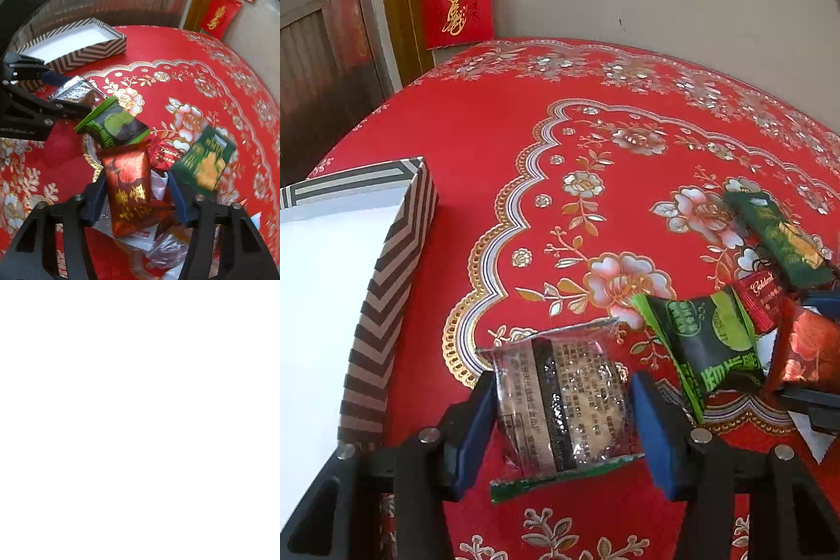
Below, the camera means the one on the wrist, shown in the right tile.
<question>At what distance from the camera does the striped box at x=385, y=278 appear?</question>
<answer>114 millimetres.</answer>
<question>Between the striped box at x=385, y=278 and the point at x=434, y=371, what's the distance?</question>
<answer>48 millimetres.</answer>
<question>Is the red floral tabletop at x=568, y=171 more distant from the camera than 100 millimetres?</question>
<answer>Yes.</answer>
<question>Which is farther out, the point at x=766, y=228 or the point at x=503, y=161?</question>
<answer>The point at x=503, y=161.</answer>
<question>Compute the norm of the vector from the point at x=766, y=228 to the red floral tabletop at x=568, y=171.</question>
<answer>142 millimetres.</answer>
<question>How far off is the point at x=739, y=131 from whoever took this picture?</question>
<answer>265 millimetres.</answer>
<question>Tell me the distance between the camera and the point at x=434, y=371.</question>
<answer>124 millimetres.</answer>
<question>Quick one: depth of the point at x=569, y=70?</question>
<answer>313 millimetres.</answer>
